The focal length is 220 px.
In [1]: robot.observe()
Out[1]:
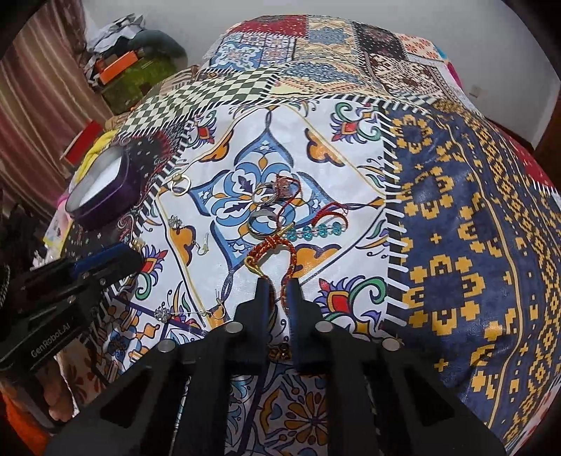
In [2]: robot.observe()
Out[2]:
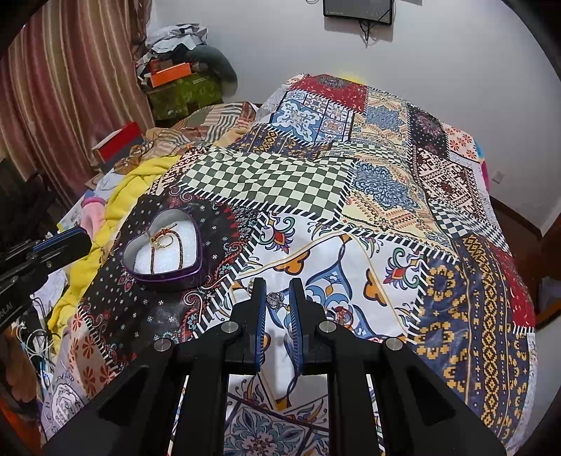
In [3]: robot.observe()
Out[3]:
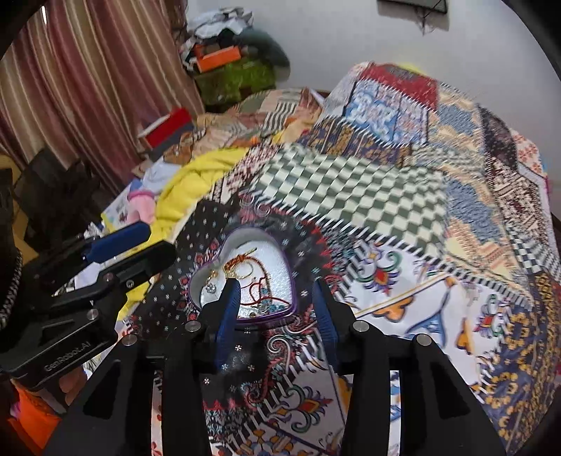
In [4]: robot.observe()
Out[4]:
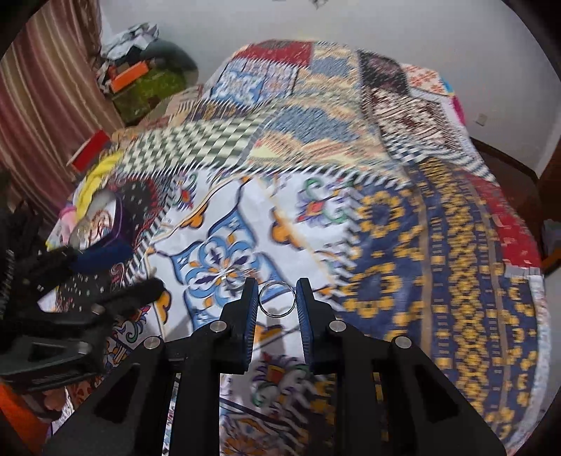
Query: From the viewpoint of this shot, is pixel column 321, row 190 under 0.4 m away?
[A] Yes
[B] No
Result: A
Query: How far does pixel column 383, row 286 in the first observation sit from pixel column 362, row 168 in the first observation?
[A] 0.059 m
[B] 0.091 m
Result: B
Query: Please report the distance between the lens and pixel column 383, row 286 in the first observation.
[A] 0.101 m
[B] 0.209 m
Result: A
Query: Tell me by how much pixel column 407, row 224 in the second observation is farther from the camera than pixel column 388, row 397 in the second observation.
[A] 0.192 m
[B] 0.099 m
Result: A
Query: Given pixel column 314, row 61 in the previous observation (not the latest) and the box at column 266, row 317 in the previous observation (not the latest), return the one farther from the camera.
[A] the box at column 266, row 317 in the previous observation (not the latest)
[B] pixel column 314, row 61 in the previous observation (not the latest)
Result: B
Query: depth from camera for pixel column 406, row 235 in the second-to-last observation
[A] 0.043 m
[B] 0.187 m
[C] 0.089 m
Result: B
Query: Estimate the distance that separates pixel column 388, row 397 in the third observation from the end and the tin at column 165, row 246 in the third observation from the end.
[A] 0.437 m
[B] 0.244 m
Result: B
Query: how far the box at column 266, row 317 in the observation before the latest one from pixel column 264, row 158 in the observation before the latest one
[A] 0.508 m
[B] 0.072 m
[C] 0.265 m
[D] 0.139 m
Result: C
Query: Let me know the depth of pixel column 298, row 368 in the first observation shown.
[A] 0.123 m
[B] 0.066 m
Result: B
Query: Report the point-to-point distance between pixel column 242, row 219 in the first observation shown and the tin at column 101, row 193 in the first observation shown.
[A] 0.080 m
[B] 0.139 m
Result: B
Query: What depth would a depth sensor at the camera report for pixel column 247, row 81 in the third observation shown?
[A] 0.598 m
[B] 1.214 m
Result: B
